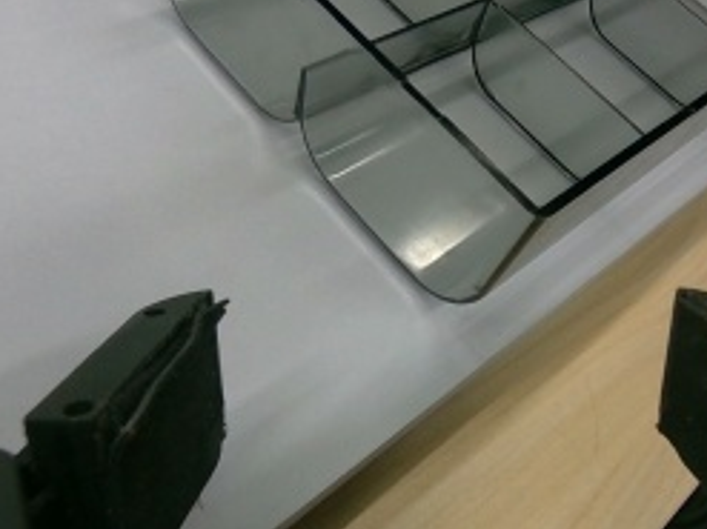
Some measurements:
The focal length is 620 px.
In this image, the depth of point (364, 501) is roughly 14 cm.
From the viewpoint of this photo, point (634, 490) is 15 cm away.
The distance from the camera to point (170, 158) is 15 cm.
